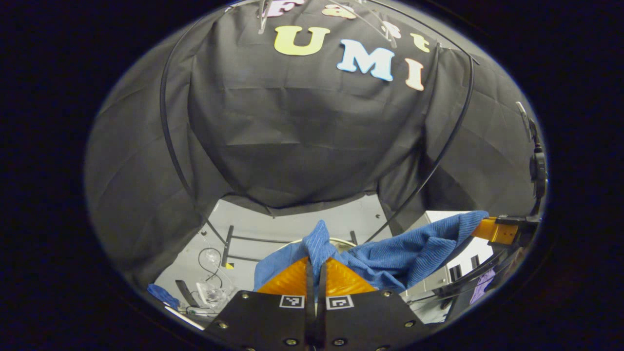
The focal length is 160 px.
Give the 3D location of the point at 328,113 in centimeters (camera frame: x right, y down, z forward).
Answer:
(8.1, -40.5, 78.5)

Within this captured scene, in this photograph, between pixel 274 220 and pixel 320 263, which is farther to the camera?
pixel 274 220

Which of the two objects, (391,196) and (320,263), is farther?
(391,196)

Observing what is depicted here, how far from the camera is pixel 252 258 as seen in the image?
0.805 metres

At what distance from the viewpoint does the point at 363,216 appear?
1225 millimetres

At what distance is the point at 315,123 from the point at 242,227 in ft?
3.050

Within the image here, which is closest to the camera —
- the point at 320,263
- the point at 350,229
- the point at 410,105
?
the point at 320,263

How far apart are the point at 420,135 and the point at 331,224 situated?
1.063 meters

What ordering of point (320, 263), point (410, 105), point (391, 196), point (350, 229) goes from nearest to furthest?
point (320, 263), point (410, 105), point (350, 229), point (391, 196)

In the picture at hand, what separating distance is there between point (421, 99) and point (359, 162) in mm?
737

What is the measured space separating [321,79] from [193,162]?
0.934m

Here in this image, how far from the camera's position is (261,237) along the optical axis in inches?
37.20

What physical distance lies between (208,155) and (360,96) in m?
1.031

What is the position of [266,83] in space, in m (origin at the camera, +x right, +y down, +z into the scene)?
(-0.237, -0.541, 0.621)

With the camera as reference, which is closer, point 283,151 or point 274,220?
point 283,151

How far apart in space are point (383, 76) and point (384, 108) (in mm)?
246

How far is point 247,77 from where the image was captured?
571mm

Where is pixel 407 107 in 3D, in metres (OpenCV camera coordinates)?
(0.642, -0.544, 0.814)

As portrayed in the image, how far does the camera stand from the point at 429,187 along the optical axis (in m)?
0.952

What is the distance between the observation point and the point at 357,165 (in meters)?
1.045

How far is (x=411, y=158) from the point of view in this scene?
1.092 m

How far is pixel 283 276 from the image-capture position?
92mm

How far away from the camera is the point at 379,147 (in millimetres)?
983
